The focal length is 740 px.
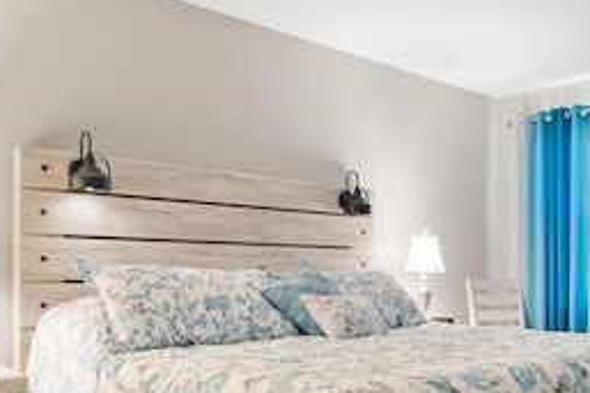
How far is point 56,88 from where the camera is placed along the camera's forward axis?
3.61 m

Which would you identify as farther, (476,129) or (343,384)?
(476,129)

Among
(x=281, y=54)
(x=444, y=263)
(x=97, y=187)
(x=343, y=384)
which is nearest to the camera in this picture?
(x=343, y=384)

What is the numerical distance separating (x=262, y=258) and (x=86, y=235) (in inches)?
37.4

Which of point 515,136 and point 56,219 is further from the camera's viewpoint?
point 515,136

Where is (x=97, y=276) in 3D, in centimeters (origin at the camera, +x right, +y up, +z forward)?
(-76, -33, 305)

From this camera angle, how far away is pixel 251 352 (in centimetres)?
263

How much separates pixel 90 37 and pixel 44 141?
1.80 ft

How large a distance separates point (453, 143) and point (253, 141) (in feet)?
6.02

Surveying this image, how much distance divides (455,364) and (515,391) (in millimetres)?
234

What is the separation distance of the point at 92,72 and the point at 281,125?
110cm

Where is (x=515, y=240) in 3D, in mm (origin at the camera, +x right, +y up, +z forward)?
(1710, -336, 5525)

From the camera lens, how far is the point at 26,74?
3.53m

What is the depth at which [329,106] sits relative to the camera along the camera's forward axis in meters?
4.66

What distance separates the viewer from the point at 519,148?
18.0ft

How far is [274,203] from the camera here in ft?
13.7

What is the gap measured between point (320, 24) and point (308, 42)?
293mm

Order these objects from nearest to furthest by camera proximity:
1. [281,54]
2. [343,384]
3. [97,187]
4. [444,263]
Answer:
1. [343,384]
2. [97,187]
3. [281,54]
4. [444,263]

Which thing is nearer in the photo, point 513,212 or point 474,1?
point 474,1

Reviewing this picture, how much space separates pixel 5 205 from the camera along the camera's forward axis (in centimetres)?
341

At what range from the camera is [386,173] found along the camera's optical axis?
493cm

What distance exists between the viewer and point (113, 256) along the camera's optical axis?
141 inches

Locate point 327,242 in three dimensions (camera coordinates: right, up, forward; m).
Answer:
(0.21, -0.28, 4.40)
